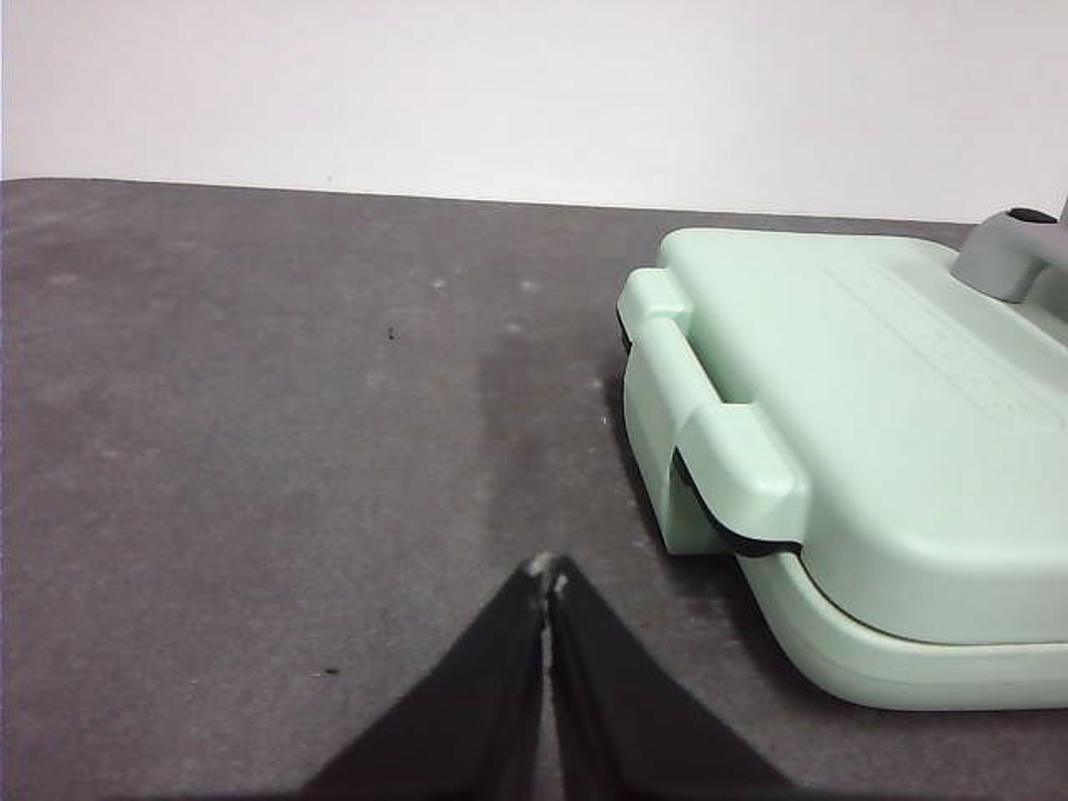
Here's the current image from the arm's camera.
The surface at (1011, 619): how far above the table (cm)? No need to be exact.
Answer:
Around 7 cm
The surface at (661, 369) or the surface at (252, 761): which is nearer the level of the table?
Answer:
The surface at (252, 761)
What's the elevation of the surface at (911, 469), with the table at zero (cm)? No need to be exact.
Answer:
Around 9 cm
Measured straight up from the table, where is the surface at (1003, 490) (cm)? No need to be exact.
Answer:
Around 9 cm
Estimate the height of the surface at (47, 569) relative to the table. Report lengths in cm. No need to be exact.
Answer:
Around 0 cm
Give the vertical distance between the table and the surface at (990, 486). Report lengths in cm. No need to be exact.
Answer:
Around 9 cm
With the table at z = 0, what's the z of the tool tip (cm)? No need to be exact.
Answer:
Around 12 cm
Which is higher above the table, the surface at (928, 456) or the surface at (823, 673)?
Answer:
The surface at (928, 456)
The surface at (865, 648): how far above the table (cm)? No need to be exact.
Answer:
Around 5 cm
